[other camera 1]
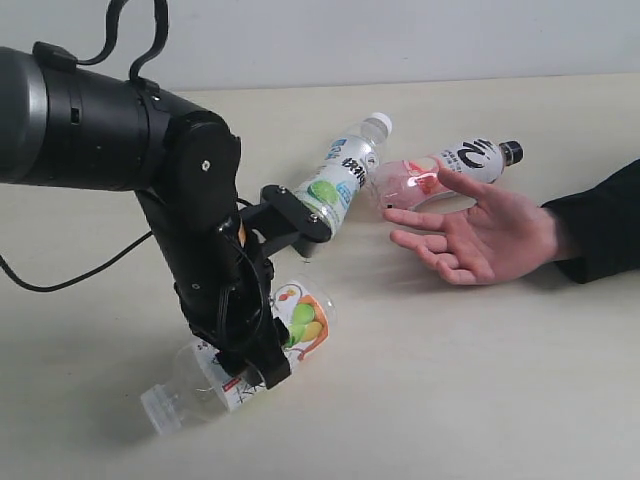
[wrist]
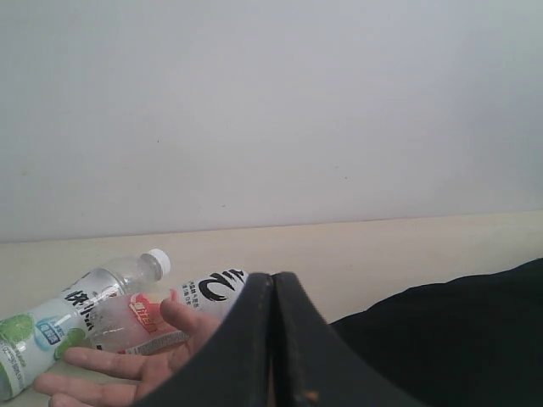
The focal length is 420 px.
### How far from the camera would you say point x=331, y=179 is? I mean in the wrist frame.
about 25.9 in

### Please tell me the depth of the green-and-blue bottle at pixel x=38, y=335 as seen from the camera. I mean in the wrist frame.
about 15.8 in

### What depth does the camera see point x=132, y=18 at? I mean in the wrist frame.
about 22.1 in

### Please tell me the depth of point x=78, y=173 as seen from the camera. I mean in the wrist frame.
about 25.7 in

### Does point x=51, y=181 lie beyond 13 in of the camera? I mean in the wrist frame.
yes

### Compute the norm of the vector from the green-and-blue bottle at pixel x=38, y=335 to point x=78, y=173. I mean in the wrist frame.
about 12.2 in

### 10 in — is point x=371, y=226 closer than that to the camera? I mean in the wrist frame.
no

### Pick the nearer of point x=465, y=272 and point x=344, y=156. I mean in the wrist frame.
point x=465, y=272

